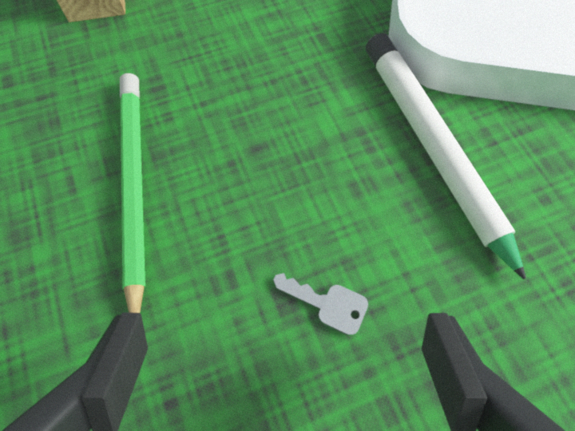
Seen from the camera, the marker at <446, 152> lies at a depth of 21.3 cm.
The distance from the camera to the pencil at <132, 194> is 20.9 cm.
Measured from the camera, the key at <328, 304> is 19.3 cm away.
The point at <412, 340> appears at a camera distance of 19.0 cm.
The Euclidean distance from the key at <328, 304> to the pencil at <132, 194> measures 10.5 cm.
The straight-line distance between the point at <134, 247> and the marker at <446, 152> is 15.3 cm.
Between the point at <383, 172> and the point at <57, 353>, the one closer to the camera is the point at <57, 353>.
